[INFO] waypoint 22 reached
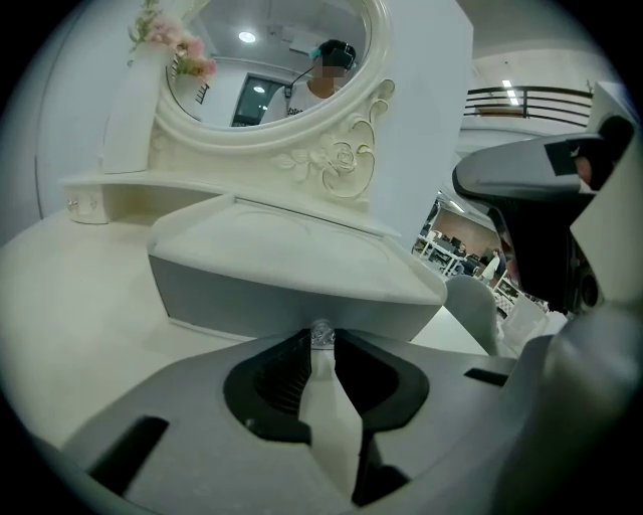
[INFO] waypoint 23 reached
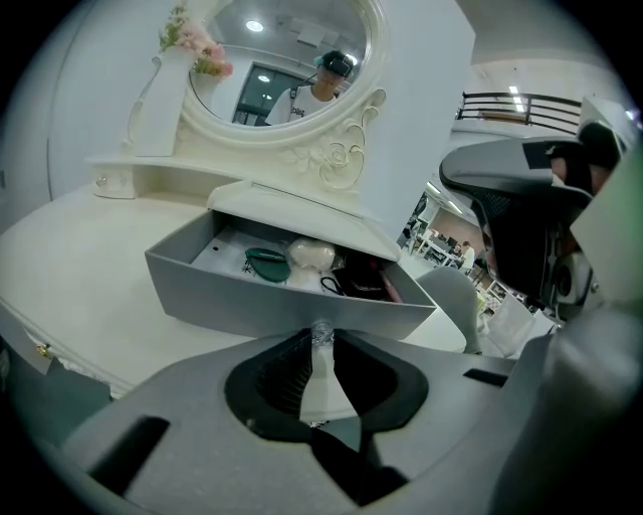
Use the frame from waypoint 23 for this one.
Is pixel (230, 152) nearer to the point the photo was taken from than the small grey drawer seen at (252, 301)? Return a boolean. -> false
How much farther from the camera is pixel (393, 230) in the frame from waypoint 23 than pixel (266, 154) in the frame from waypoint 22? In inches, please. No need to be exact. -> 12
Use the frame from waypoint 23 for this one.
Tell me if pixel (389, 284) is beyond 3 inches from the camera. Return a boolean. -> true
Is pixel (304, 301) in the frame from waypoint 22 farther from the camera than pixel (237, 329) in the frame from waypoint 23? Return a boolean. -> false
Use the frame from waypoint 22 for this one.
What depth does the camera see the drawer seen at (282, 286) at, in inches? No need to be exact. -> 3
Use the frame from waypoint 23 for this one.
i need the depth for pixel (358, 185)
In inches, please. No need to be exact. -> 16
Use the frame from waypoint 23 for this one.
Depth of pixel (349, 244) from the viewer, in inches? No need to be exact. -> 7
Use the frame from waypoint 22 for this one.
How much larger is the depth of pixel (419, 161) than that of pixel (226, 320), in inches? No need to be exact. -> 10
